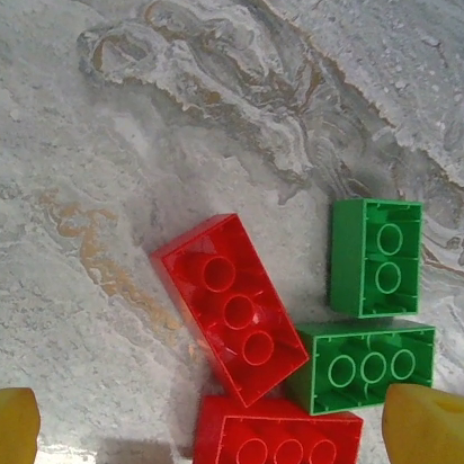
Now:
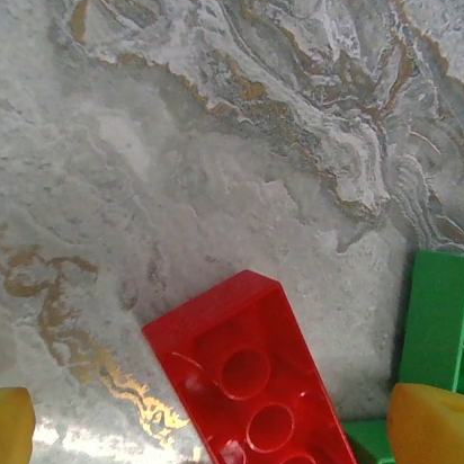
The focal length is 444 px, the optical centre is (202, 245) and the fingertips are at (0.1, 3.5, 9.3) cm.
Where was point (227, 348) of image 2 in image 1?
[206, 257]
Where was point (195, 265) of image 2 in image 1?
[181, 214]
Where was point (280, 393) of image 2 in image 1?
[244, 291]
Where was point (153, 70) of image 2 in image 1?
[146, 87]
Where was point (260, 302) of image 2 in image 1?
[225, 226]
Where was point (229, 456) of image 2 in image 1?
[213, 334]
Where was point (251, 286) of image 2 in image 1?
[219, 219]
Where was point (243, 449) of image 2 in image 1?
[222, 329]
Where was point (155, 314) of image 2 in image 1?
[156, 247]
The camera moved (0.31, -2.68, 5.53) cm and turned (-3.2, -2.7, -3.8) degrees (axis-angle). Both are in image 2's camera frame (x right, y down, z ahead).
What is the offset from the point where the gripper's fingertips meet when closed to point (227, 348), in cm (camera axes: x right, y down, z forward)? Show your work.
Same point in image 1: (206, 257)
Lens distortion: small
With the camera's turn undone = (206, 257) rotated by (3.2, 2.7, 3.8) degrees = (227, 233)
Disparity in y = 233 - 348 = -115 px
Pixels from centre = 233 - 245 = -12 px
Depth = (focal length * move down - pixels from centre * move ahead) / disparity = (444 * (-2.68) - (-12) * 5.53) / (-115) = (-1189.92 - (-66.36)) / (-115) = -1123.56 / (-115) = 9.8 cm
Right of the camera = (x - centre x) * depth / focal length = (227 - 202) * 9.8 / 444 = 0.6 cm
Down from the camera = (y - centre y) * depth / focal length = (348 - 245) * 9.8 / 444 = 2.3 cm
From the fingertips = (right, down, depth) - fingertips = (0.6, 2.3, 9.8) - (0.1, 3.5, 9.3) = (0.5, -1.2, 0.5) cm
Would the fingertips close on that exact spot? maybe
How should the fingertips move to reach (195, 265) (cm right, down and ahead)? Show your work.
Same point in image 1: (181, 214)
Lens distortion: small
With the camera's turn undone = (181, 214) rotated by (3.2, 2.7, 3.8) degrees = (205, 188)
Disparity in y = 188 - 265 = -77 px
Pixels from centre = 188 - 245 = -57 px
Depth = (focal length * move down - pixels from centre * move ahead) / disparity = (444 * (-2.68) - (-57) * 5.53) / (-77) = (-1189.92 - (-315.21)) / (-77) = -874.71 / (-77) = 11.4 cm
Right of the camera = (x - centre x) * depth / focal length = (195 - 202) * 11.4 / 444 = -0.2 cm
Down from the camera = (y - centre y) * depth / focal length = (265 - 245) * 11.4 / 444 = 0.5 cm
From the fingertips = (right, down, depth) - fingertips = (-0.2, 0.5, 11.4) - (0.1, 3.5, 9.3) = (-0.3, -3.0, 2.1) cm
Would the fingertips close on that exact spot? no
